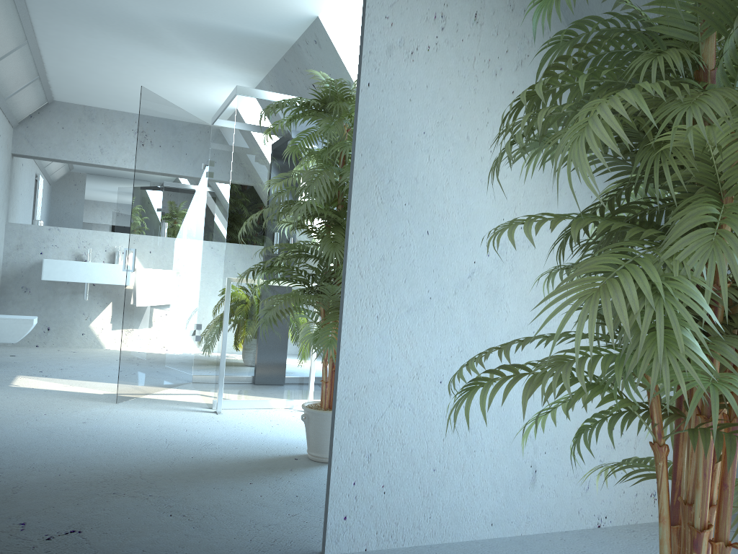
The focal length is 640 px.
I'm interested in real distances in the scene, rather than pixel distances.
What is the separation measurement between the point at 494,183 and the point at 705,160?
1173 mm

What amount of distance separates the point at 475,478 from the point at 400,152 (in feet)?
3.87

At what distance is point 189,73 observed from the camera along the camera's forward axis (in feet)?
6.22

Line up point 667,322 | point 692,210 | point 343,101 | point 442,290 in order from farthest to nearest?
point 442,290 → point 343,101 → point 692,210 → point 667,322

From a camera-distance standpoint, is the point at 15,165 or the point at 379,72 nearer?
the point at 15,165

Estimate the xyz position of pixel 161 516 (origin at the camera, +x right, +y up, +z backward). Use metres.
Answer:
(-0.61, -0.71, -1.89)

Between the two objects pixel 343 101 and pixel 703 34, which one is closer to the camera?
pixel 703 34

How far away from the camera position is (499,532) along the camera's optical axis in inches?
91.9

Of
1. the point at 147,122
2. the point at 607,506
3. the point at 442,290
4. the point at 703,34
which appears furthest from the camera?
the point at 607,506

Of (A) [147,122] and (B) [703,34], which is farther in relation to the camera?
(A) [147,122]

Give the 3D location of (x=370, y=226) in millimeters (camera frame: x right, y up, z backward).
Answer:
(6, 166, -2113)

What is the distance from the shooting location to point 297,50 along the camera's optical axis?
202cm

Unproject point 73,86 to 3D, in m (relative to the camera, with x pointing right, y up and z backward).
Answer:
(-0.82, 0.53, -1.78)

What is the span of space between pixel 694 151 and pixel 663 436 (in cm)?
55

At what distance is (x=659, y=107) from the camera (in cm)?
105

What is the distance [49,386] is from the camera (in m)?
1.77

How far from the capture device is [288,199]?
2020mm

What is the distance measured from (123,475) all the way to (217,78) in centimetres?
120

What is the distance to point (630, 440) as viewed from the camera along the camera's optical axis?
2567mm

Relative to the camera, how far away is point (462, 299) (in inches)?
88.7

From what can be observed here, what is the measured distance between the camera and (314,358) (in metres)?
2.06

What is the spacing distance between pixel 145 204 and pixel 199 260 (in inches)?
8.7

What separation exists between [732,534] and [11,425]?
2634mm
